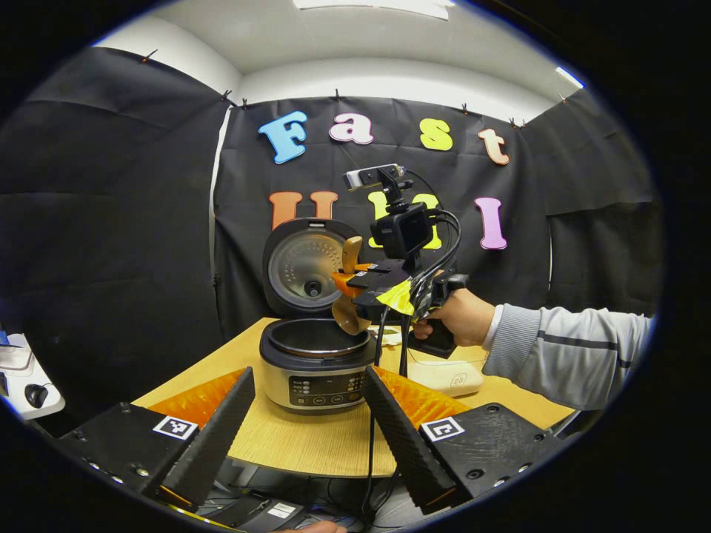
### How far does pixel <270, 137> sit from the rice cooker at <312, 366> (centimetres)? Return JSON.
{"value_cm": 124.2}

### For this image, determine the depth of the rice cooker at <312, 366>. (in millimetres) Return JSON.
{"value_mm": 318}

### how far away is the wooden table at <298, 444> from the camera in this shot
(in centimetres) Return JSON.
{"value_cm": 25.7}

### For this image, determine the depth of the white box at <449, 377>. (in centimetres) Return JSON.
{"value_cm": 44.1}

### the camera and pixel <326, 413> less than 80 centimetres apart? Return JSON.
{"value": true}

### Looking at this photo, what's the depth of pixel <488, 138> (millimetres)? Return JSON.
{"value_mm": 1051}

